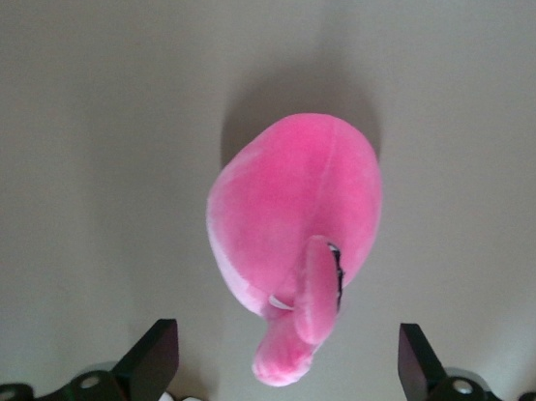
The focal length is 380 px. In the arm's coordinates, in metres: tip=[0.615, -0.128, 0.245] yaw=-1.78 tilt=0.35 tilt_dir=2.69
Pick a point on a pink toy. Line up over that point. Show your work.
Pink toy: at (293, 209)
Where the gripper would land: (301, 276)
Error right in the picture ≈ -0.009 m
Error up in the picture ≈ 0.022 m
Picture right, in the arm's axes = (cos(yaw), sin(yaw)) = (cos(-1.78), sin(-1.78)) = (-0.208, -0.978)
Picture up, in the arm's axes = (-sin(yaw), cos(yaw)) = (0.978, -0.208)
Move = error right × picture right + error up × picture up = -0.009 × (-0.208, -0.978) + 0.022 × (0.978, -0.208) = (0.023, 0.004) m
New position = tip + move = (0.615, -0.128) + (0.023, 0.004) = (0.638, -0.124) m
Length of the move = √(0.023² + 0.004²) = 0.023 m
Lined up before the move (within 0.02 m)? 0.023 ≥ 0.02, so no
